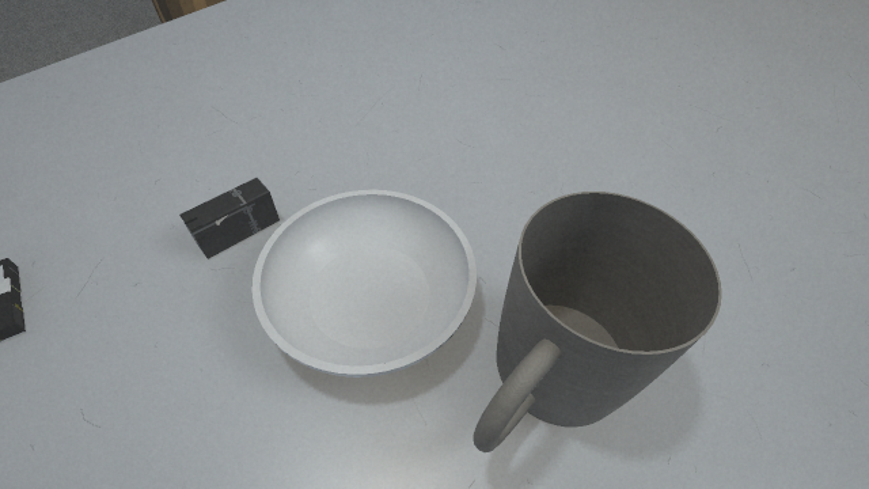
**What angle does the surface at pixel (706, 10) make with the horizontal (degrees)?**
0°

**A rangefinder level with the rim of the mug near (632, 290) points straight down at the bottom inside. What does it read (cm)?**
9.5 cm

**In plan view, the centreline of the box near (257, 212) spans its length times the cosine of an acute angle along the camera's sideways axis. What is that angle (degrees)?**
41°

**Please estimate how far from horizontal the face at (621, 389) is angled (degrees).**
89°

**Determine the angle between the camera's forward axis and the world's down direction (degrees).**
38°

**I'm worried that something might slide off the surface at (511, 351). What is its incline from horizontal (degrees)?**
87°

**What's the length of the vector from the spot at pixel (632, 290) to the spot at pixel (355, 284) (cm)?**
16.0 cm

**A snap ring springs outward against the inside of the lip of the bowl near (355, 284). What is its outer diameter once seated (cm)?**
11.7 cm

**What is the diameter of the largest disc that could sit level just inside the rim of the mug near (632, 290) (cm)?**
8.0 cm

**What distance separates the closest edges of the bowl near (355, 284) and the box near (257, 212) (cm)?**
3.1 cm

